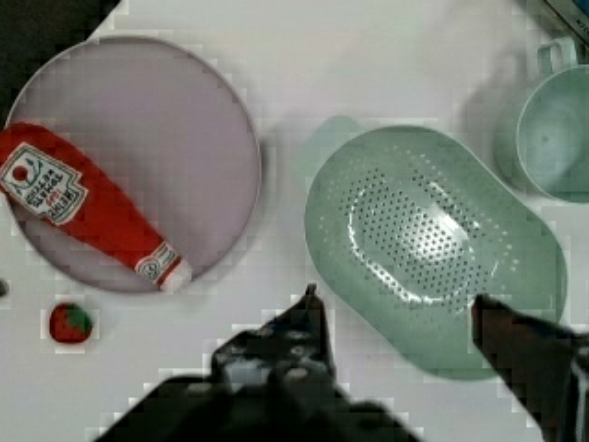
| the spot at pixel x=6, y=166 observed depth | 0.482 m |
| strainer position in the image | x=431, y=244 |
